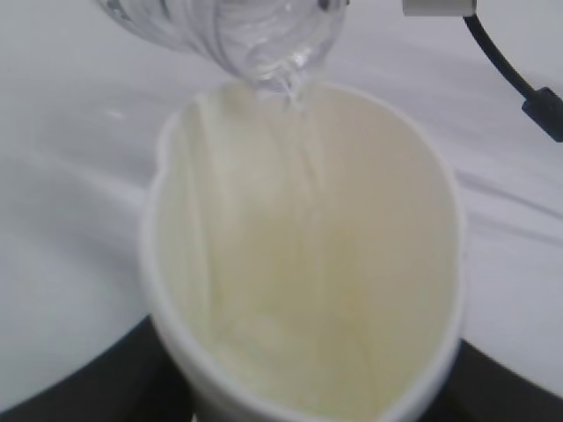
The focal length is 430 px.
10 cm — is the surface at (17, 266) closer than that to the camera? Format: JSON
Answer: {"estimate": false}
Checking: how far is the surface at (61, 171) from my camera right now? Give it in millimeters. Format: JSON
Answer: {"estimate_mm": 221}
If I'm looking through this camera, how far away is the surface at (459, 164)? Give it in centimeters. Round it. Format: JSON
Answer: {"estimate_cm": 26}
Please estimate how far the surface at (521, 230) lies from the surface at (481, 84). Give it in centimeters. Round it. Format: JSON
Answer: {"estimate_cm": 15}
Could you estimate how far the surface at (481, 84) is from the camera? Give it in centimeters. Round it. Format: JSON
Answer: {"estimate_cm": 33}
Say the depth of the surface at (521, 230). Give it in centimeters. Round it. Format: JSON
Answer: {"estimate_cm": 22}
